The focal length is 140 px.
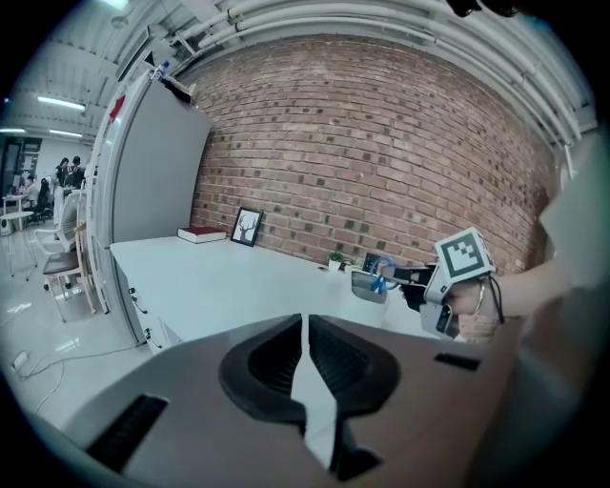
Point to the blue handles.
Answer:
(381, 275)

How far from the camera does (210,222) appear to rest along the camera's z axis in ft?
2.86

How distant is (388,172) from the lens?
2.011 feet

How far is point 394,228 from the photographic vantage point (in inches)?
25.34

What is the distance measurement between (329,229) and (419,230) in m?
0.47

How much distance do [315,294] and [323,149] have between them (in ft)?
2.27

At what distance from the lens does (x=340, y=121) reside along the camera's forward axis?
623mm

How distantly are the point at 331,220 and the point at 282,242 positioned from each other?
283 mm

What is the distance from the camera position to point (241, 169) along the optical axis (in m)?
0.78

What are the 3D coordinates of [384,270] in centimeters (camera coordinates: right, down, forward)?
(16.3, 5.3, 27.0)

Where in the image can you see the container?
(365,287)

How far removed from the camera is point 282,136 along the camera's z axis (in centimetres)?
70.0

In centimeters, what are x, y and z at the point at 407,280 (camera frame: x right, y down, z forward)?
(18.1, 6.5, 21.9)

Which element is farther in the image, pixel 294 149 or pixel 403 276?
pixel 294 149

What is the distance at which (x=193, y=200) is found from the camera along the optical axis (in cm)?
89.1

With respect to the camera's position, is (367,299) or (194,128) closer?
(367,299)

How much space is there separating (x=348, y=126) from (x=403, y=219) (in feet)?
1.86

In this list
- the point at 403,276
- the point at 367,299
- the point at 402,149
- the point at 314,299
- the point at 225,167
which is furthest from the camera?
the point at 225,167

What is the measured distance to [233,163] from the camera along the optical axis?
78.4 centimetres
